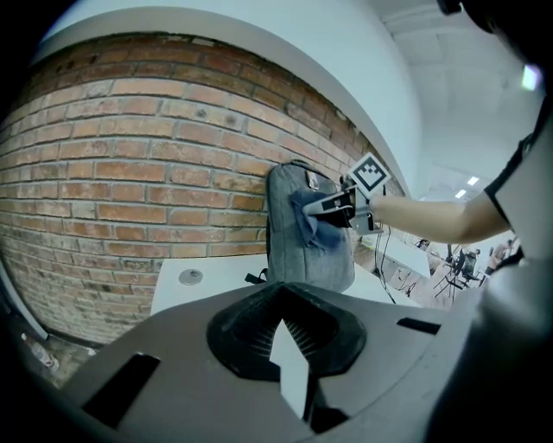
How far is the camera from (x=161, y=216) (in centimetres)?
29.7

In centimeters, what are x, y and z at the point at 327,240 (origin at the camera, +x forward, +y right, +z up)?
(28.3, 11.1, -4.7)

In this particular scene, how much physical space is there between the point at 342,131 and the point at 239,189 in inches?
21.93

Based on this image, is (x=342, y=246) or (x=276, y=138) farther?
(x=276, y=138)

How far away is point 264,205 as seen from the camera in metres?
0.46

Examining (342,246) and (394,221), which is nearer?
(394,221)

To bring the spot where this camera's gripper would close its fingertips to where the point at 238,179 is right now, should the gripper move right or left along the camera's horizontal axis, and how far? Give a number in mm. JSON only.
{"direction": "left", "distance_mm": 131}

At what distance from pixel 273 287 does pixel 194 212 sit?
1.168 ft

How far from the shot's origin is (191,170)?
305mm

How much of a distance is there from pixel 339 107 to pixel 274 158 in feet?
1.20

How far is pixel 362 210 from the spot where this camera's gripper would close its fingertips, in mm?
200

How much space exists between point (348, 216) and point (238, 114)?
0.41 metres

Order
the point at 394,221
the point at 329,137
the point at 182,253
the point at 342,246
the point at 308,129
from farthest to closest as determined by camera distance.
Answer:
the point at 329,137 → the point at 308,129 → the point at 182,253 → the point at 342,246 → the point at 394,221

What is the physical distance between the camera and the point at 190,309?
0.190 ft

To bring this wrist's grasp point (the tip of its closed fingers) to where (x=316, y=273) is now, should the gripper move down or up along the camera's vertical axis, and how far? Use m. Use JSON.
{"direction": "down", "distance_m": 0.063}

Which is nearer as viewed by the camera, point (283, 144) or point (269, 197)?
point (269, 197)

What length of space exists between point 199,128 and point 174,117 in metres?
0.08

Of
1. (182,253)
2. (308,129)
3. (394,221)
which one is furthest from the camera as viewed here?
(308,129)

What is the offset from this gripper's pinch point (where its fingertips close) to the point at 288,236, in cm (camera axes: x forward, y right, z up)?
(16.5, 1.2, 1.8)

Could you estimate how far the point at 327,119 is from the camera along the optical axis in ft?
1.51

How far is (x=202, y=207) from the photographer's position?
13.90 inches

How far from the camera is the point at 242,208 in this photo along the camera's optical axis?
16.44 inches

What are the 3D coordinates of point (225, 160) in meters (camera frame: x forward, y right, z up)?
(0.342, -0.153, 0.172)

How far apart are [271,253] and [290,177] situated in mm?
213

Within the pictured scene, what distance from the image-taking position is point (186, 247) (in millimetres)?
361

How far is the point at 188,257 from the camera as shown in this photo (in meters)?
0.38

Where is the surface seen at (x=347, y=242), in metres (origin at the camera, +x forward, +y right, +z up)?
(0.338, 0.193, -0.064)
